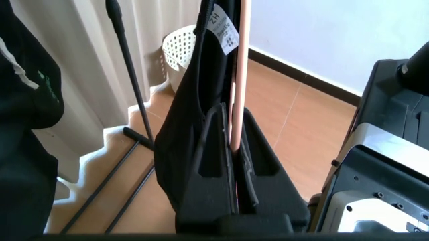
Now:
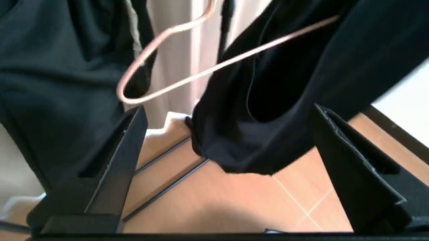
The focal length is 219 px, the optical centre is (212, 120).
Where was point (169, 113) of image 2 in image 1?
[104, 130]
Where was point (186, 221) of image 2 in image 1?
[156, 227]
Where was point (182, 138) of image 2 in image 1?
[127, 150]
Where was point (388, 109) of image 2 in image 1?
[298, 64]
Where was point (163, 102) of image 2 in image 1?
[93, 122]
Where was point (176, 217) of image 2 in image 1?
[145, 227]
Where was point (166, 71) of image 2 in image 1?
[82, 88]
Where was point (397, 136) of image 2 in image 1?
[312, 85]
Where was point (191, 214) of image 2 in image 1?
[159, 218]
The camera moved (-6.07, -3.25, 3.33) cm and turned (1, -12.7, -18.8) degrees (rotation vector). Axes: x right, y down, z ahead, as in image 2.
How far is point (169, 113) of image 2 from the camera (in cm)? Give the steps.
In image 1: (104, 130)
Lens distortion: small
Corrected for the turn = (104, 130) rotated by (-1, 12.7, 18.8) degrees = (160, 108)
Shift in x = 160 - 169 = -9 px, too small to triangulate
Depth ≈ 130.0 cm
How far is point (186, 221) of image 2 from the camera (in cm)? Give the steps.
In image 1: (156, 227)
Lens distortion: small
Corrected for the turn = (156, 227) rotated by (-1, 12.7, 18.8) degrees = (174, 211)
Shift in x = 174 - 186 = -12 px
Pixels from centre = 174 - 212 = -38 px
Depth = (focal length · move right - pixels from centre · move ahead) / shift = (219 · (-6.07) - (-38) · 3.33) / (-12) = (-1329.33 - (-126.54)) / (-12) = -1202.79 / (-12) = 100.2 cm
